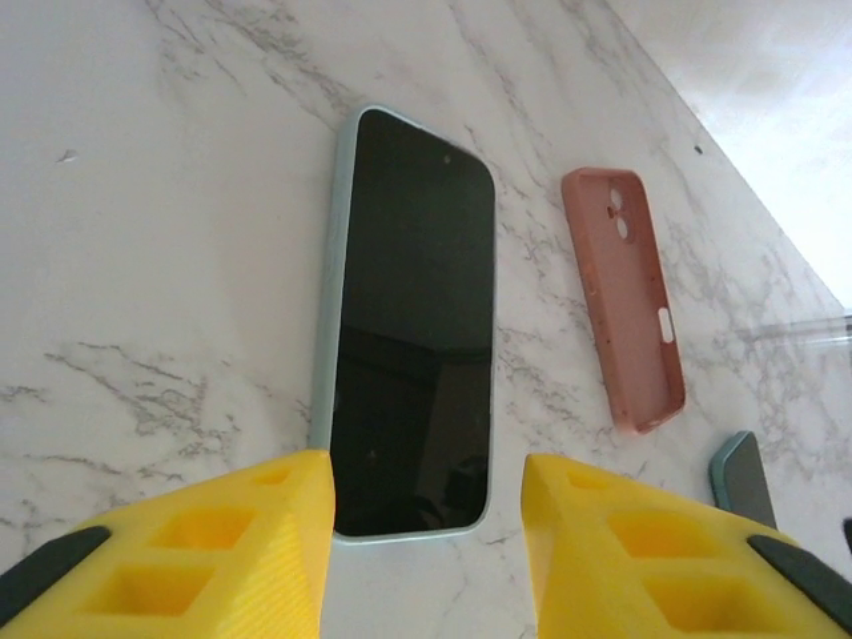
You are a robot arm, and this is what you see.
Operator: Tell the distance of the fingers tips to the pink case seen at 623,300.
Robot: 24.0 cm
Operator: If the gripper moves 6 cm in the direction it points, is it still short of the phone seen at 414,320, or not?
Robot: Yes
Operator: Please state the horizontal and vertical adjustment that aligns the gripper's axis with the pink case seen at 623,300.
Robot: Right by 11.1 cm, down by 6.8 cm
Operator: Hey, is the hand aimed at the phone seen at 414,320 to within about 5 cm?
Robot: Yes
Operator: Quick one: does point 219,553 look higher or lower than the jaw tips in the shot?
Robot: Lower
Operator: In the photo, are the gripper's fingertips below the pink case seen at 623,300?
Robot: Yes
